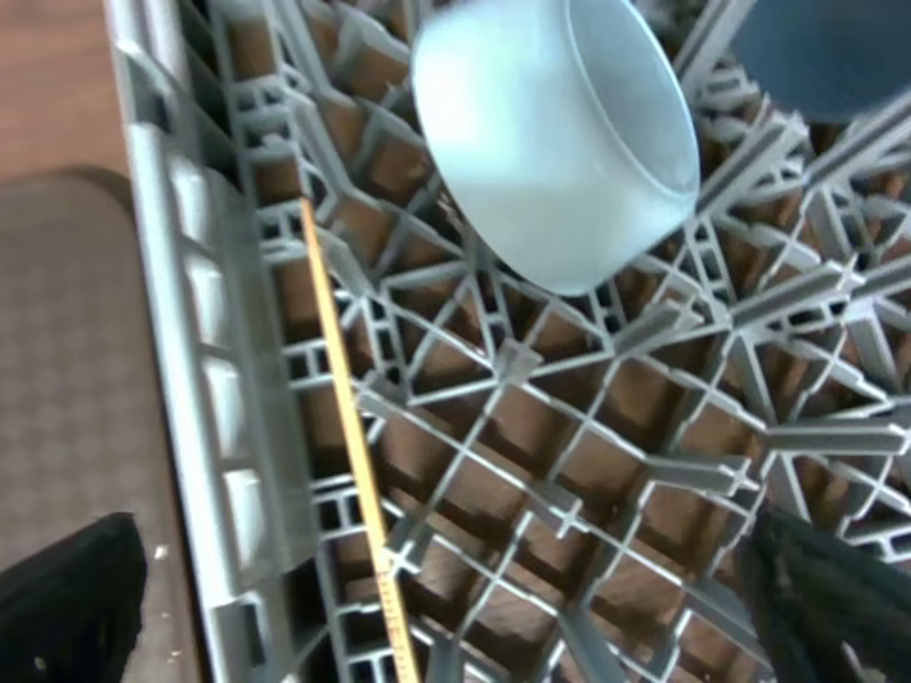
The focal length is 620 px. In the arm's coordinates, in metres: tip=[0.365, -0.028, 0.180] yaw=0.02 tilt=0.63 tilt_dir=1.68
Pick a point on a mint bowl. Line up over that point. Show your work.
Mint bowl: pixel (562, 141)
Where the gripper would land: (461, 499)
Gap right in the image ≈ 0.033 m
Gap up in the image ≈ 0.111 m
Image right, in the arm's axes = (cos(yaw), sin(yaw)) = (cos(0.02), sin(0.02)) = (1.000, 0.020)
Image up, in the arm's axes = (-sin(yaw), cos(yaw)) = (-0.020, 1.000)
Move = gap right * image right + gap up * image up = 0.033 * (1.000, 0.020) + 0.111 * (-0.020, 1.000) = (0.031, 0.112) m
Goal = tip + move = (0.365, -0.028) + (0.031, 0.112) = (0.396, 0.084) m
Length of the move = sqrt(0.031^2 + 0.112^2) = 0.116 m
Lined up before the move (within 0.02 m)? 0.116 >= 0.02, so no
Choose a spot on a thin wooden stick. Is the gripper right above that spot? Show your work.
Thin wooden stick: pixel (353, 456)
Where the gripper would land: (461, 499)
Gap right in the image ≈ -0.045 m
Gap up in the image ≈ 0.018 m
Image right, in the arm's axes = (cos(yaw), sin(yaw)) = (cos(0.02), sin(0.02)) = (1.000, 0.020)
Image up, in the arm's axes = (-sin(yaw), cos(yaw)) = (-0.020, 1.000)
Move = gap right * image right + gap up * image up = -0.045 * (1.000, 0.020) + 0.018 * (-0.020, 1.000) = (-0.045, 0.017) m
Goal = tip + move = (0.365, -0.028) + (-0.045, 0.017) = (0.320, -0.011) m
Length of the move = sqrt((-0.045)^2 + 0.017^2) = 0.048 m
Lined up (within 0.02 m)? 0.048 >= 0.02, so no
